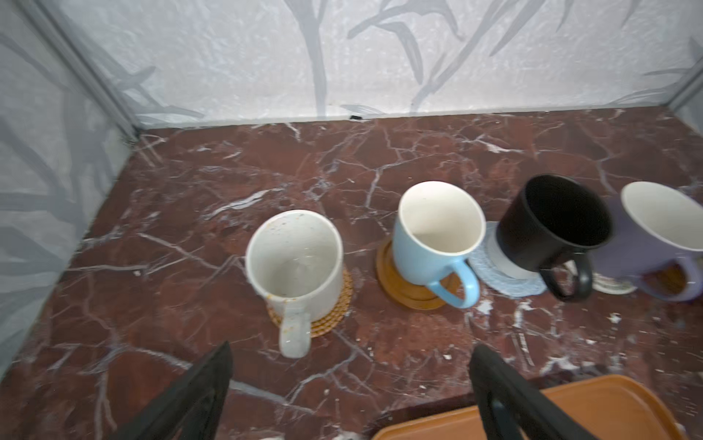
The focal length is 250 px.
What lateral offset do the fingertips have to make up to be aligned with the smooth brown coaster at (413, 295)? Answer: Roughly 82 millimetres to the right for the smooth brown coaster at (413, 295).
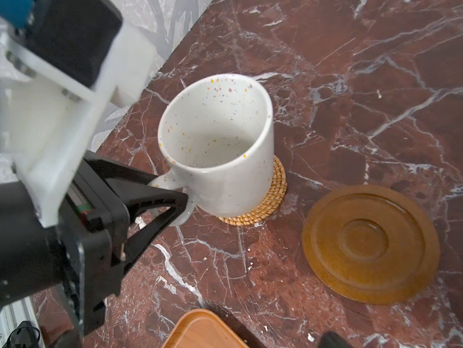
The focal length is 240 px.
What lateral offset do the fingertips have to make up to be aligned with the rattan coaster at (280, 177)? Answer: Roughly 108 millimetres to the right for the rattan coaster at (280, 177).
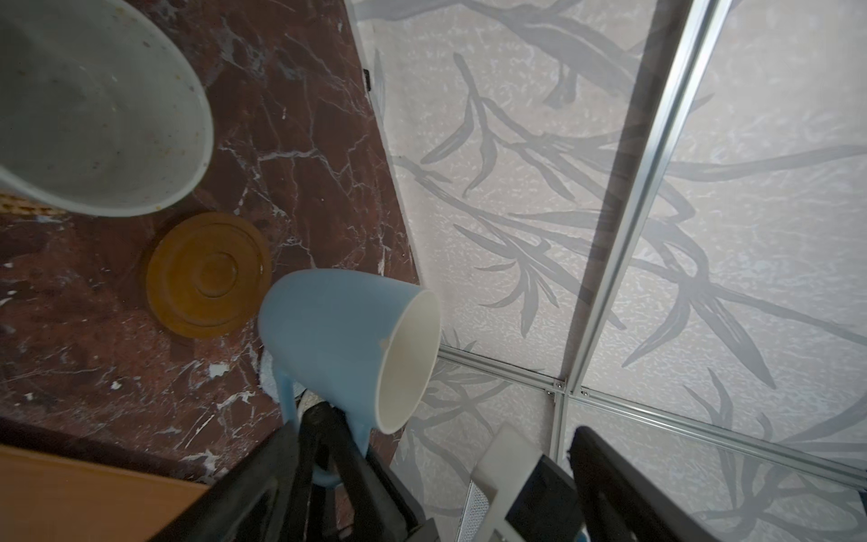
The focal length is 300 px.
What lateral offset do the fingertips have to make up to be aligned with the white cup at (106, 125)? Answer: Roughly 208 millimetres to the left for the white cup at (106, 125).
